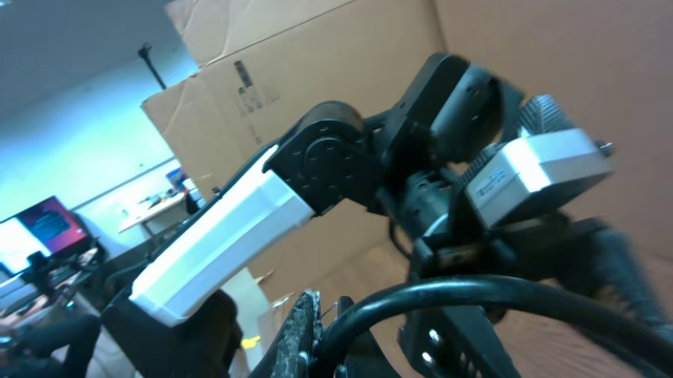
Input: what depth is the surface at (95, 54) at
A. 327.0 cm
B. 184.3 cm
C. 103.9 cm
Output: A
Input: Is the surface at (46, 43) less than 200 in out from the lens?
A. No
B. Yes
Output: B
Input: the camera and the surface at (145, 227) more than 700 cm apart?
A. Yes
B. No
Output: B
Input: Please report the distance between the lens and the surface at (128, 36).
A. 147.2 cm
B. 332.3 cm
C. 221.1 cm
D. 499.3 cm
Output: B
